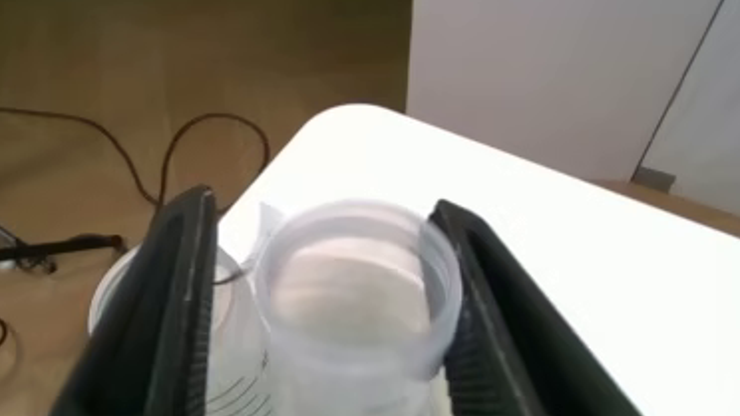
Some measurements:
what depth is the point at (587, 327) at
A) 159 mm
B) 107 mm
C) 238 mm
D) 355 mm
C
How far back from the lens is the point at (178, 72)?
A) 312 mm
B) 675 mm
C) 3159 mm
D) 1460 mm
D
Measure how far the point at (178, 72) and the point at (587, 327) are from each other.
A) 2785 mm
B) 1376 mm
B
Which is farther out, the point at (261, 52) or the point at (506, 172)?
A) the point at (261, 52)
B) the point at (506, 172)
A
Camera-wise, the point at (534, 102) or the point at (257, 40), which is closer?
A) the point at (534, 102)
B) the point at (257, 40)
A
